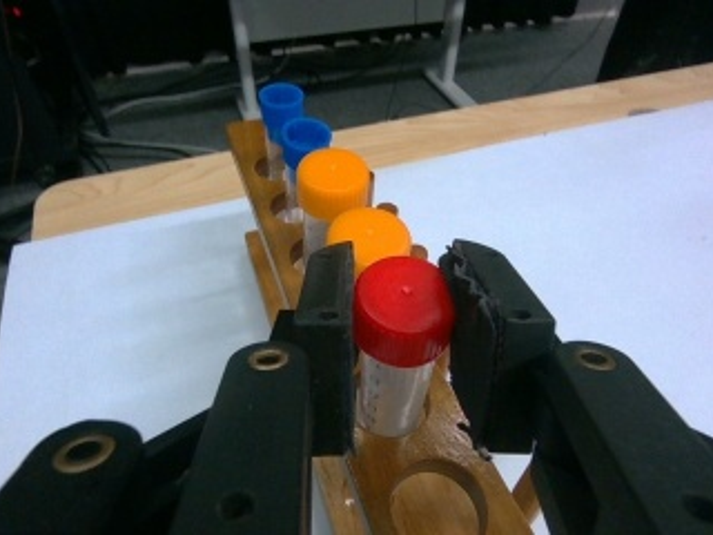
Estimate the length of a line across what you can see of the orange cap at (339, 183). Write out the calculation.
Real span ≈ 2.0 cm
Endpoints: (297, 183), (368, 183)
Span in the image = 368 - 297 = 71 px
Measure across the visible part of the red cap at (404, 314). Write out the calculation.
Real span ≈ 2.0 cm
Endpoints: (404, 257), (404, 366)
Span in the image = 366 - 257 = 109 px
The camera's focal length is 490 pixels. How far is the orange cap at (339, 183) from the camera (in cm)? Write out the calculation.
Depth = focal length · real span / span in the image = 490 · 2.0 / 71 = 13.8 cm
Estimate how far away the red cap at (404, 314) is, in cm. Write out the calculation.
Depth = focal length · real span / span in the image = 490 · 2.0 / 109 = 9.0 cm
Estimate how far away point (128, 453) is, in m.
0.059
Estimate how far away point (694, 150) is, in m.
0.394
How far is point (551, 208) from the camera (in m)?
0.335
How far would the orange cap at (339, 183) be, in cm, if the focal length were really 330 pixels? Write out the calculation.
Depth = focal length · real span / span in the image = 330 · 2.0 / 71 = 9.3 cm
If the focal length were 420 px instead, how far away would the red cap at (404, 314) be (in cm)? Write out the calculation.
Depth = focal length · real span / span in the image = 420 · 2.0 / 109 = 7.7 cm
